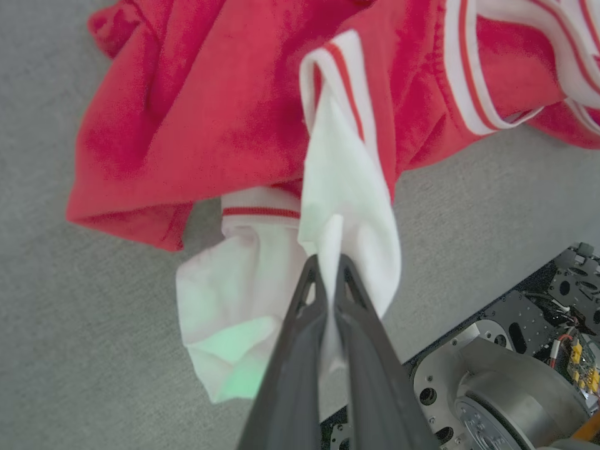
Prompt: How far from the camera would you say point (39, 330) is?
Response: It's about 6.3 in away.

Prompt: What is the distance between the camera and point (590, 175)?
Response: I'd estimate 8.6 in.

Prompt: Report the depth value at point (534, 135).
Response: 7.8 in.

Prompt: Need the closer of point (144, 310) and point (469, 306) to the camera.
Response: Should be point (144, 310).

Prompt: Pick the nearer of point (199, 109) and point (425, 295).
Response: It's point (199, 109).

